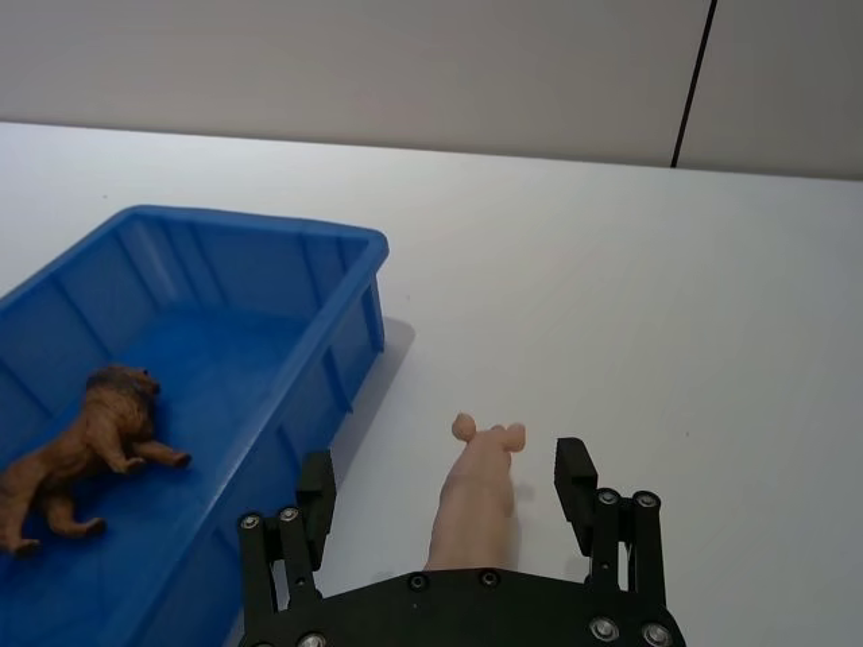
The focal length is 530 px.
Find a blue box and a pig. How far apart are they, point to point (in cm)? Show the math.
Blue box: at (258, 223), depth ≈ 30.2 cm
Pig: at (479, 503), depth ≈ 19.6 cm
Difference across the image ≈ 17.0 cm
Depth difference = 30.2 - 19.6 = 10.6 cm
Distance = sqrt(difference across the image^2 + depth difference^2) = sqrt(17.0^2 + 10.6^2) = 20.0 cm
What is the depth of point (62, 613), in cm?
22.0
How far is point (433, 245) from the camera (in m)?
0.391
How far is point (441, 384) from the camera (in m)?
0.298
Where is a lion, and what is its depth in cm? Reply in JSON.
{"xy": [81, 452], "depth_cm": 24.5}
